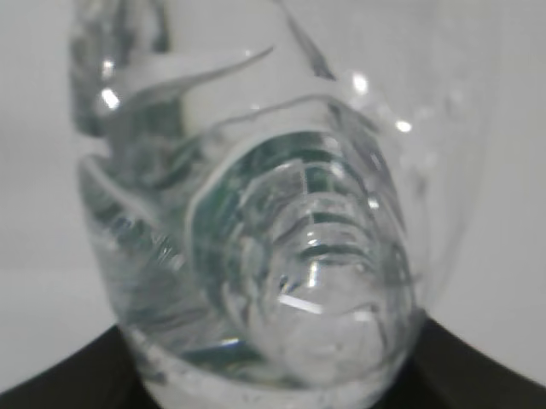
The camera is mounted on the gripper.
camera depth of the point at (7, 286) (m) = 0.330
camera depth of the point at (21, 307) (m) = 0.333
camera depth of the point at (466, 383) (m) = 0.063
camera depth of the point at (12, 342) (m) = 0.321
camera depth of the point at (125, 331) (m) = 0.082
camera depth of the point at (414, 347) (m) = 0.076
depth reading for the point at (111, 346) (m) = 0.077
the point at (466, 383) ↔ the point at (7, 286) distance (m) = 0.360
